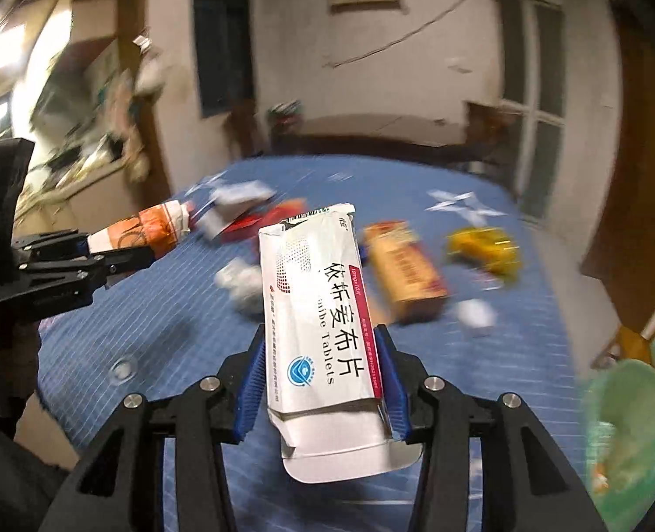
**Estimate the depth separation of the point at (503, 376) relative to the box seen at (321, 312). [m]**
about 0.071 m

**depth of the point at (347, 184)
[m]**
about 0.534 m

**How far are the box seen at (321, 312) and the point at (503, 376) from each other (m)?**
about 0.186 m

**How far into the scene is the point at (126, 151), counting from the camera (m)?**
about 1.107 m

